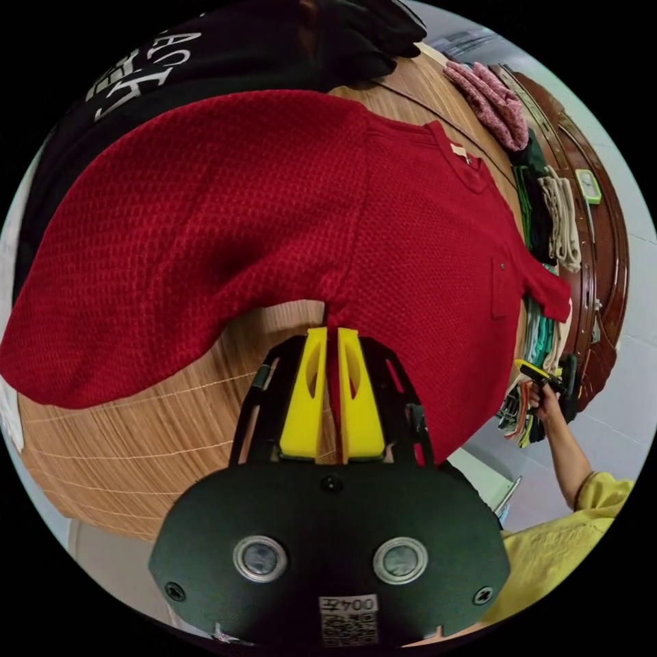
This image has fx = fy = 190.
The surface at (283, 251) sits 13.8 cm from the camera.
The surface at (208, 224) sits 9.9 cm from the camera.
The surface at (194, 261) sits 10.2 cm from the camera.
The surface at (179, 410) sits 13.8 cm from the camera.
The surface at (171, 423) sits 13.6 cm from the camera.
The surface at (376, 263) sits 17.6 cm from the camera.
